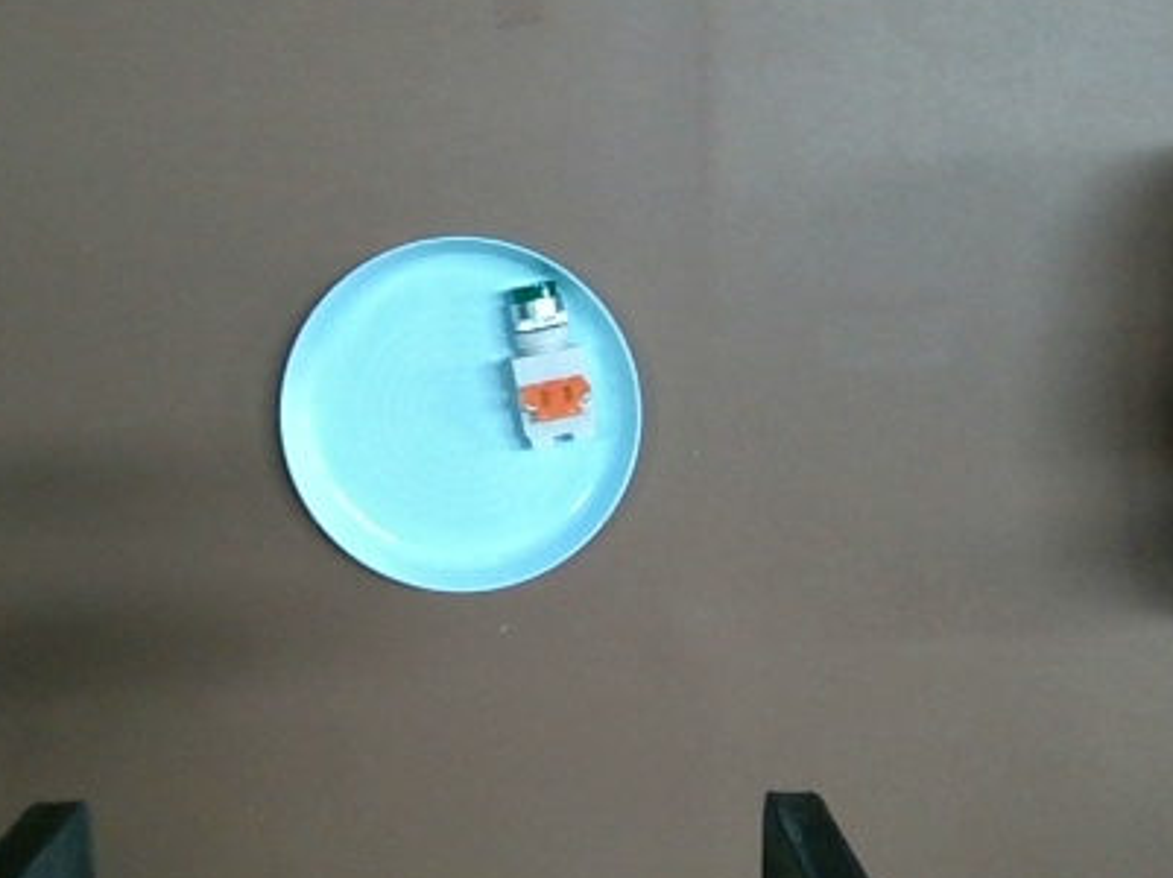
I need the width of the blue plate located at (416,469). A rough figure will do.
About 18 centimeters across.

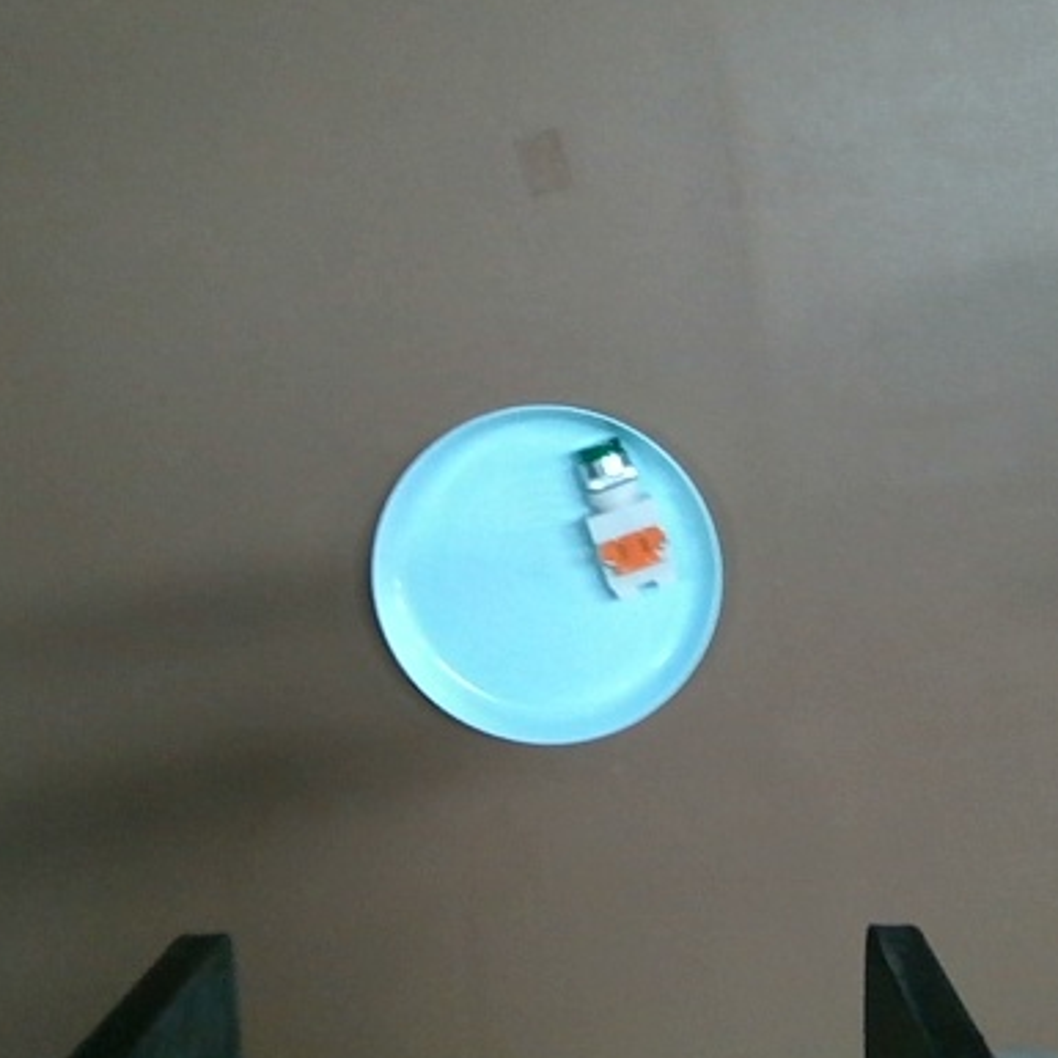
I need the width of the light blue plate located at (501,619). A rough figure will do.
About 19 centimeters across.

